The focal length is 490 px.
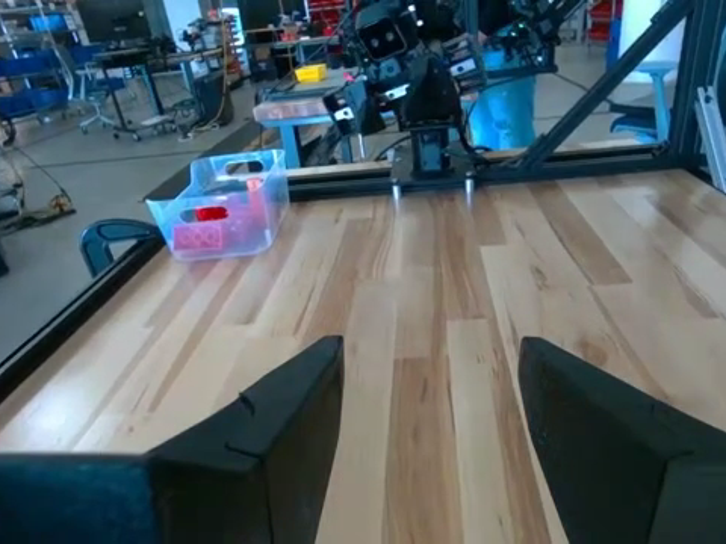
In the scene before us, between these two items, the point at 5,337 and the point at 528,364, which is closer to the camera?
the point at 528,364

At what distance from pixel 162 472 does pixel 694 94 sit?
795mm

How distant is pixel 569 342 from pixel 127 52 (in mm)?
4785

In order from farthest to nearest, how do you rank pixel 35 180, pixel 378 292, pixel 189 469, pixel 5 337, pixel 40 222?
pixel 35 180 > pixel 40 222 > pixel 5 337 > pixel 378 292 > pixel 189 469

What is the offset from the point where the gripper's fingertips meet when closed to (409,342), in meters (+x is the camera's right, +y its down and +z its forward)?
(0.022, 0.039, 0.299)

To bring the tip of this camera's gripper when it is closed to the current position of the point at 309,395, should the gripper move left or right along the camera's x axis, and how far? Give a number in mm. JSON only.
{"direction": "left", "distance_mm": 25}

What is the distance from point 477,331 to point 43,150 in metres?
5.650

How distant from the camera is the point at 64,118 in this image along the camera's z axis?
4.915 m

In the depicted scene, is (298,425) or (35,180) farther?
(35,180)

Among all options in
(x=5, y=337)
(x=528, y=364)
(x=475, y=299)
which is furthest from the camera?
(x=5, y=337)

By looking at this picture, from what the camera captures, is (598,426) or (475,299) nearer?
(598,426)

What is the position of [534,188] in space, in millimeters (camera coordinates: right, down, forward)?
(245, -119, 683)

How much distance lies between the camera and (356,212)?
687mm

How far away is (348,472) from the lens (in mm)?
301

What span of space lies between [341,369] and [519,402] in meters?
0.269

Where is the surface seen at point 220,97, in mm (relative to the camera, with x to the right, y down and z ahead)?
(-1284, -1579, 4522)

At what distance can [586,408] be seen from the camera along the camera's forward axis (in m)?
0.075

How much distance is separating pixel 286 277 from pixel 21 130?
5423 millimetres

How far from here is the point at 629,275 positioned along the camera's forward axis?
1.469 ft

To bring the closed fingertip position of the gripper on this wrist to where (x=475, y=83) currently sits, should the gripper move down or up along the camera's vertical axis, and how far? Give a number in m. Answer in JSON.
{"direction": "up", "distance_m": 0.231}

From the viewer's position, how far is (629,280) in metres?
0.440

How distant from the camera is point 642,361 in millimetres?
345

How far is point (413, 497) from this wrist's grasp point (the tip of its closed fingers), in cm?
20.3

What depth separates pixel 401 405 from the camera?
344 mm

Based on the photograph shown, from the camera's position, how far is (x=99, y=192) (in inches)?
154.26

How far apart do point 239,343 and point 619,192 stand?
519 mm

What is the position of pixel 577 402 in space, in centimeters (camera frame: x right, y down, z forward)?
(3.6, 2.2, 7.9)
